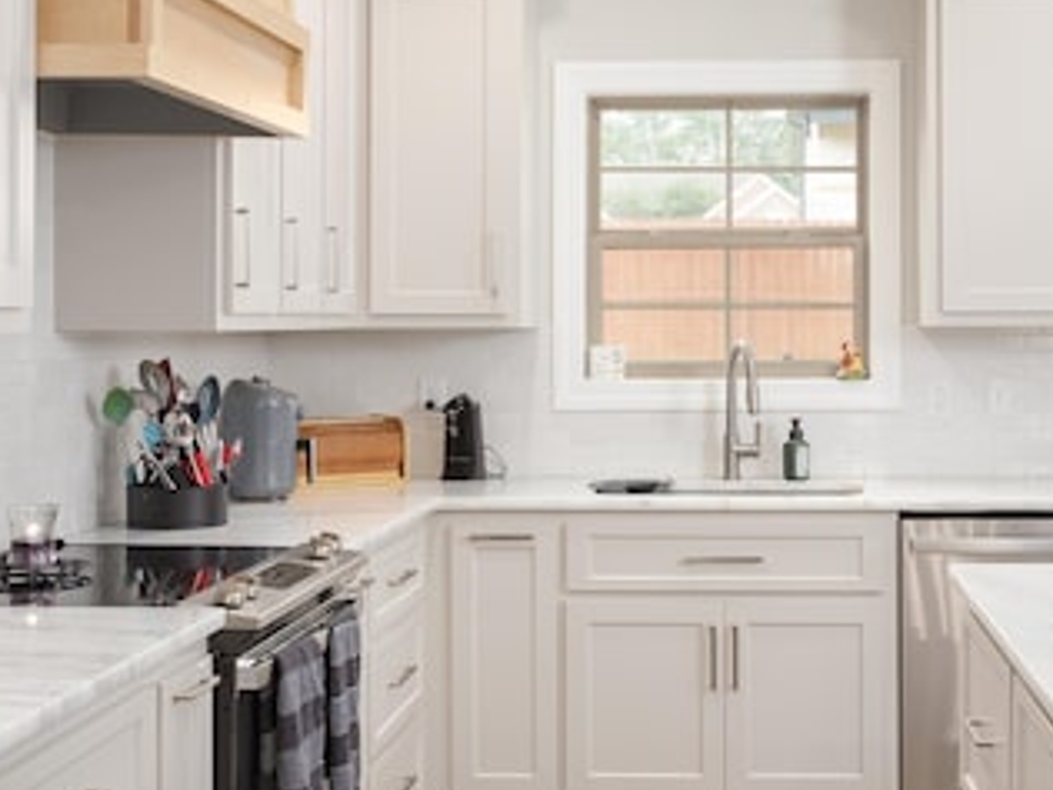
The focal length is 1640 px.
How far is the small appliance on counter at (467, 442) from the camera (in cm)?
467.2
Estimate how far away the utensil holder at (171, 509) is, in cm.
350.8
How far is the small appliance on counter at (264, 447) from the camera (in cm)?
410.9
